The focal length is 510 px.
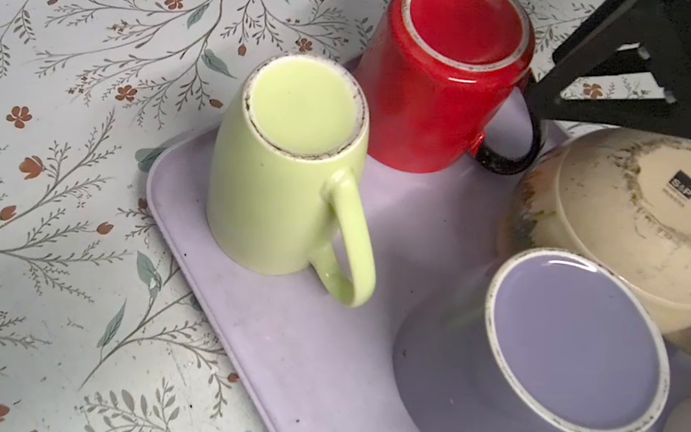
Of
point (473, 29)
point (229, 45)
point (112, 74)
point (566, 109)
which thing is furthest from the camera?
point (229, 45)

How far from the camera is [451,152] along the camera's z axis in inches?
13.61

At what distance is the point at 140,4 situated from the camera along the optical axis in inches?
14.26

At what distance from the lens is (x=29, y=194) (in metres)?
0.281

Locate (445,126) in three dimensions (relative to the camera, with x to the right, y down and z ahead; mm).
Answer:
(53, -49, 320)

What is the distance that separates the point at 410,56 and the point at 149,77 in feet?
0.588

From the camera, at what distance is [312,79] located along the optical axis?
24.0 centimetres

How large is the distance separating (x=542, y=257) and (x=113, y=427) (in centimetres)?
22.0

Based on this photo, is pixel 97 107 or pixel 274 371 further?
pixel 97 107

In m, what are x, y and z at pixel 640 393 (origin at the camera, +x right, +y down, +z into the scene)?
(0.109, 0.064, 0.238)

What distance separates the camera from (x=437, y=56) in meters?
0.289

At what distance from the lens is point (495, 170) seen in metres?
0.373

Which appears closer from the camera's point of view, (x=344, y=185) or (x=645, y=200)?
(x=344, y=185)

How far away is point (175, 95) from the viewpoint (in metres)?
0.339

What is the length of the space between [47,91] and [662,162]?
0.355 meters

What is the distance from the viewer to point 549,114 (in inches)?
11.63

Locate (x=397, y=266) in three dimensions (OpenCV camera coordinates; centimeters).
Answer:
(2.7, 2.8, 32.9)

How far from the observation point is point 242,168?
0.768 ft

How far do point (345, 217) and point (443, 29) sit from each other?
0.427 feet

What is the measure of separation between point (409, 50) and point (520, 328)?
14.1 centimetres

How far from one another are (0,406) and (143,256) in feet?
0.352

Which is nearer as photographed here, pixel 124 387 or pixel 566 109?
pixel 124 387

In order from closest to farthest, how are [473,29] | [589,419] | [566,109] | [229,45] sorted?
1. [589,419]
2. [566,109]
3. [473,29]
4. [229,45]
